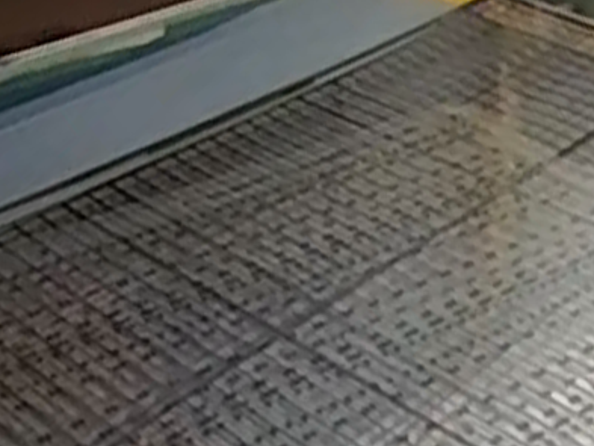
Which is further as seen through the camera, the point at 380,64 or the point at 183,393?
the point at 380,64

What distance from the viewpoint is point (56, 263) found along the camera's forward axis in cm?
45.5

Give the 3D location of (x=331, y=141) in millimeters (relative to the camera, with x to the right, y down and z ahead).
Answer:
(16, -36, 535)

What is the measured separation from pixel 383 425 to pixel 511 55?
29.1 centimetres

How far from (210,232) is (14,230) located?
7.6cm

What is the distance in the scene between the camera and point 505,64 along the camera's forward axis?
604 millimetres

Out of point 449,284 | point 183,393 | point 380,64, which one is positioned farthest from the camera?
point 380,64

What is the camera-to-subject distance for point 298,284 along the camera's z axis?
1.443 ft

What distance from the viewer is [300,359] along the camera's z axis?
0.402m

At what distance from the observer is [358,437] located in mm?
372

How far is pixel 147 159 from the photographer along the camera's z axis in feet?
1.704

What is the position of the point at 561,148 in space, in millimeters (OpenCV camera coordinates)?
(118, -33, 532)

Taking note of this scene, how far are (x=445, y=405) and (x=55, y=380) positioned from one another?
126 mm

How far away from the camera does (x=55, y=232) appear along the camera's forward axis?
1.560ft

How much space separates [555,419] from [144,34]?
346mm

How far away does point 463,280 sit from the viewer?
0.444 meters

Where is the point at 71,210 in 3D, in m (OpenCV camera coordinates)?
(-0.090, -0.005, 0.487)

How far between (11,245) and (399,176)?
16.1cm

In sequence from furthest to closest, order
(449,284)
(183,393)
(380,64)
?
(380,64), (449,284), (183,393)

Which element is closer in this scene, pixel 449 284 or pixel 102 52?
pixel 449 284

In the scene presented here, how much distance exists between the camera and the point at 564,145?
533 mm

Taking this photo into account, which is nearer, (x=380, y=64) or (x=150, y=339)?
(x=150, y=339)

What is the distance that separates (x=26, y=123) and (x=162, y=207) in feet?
0.332
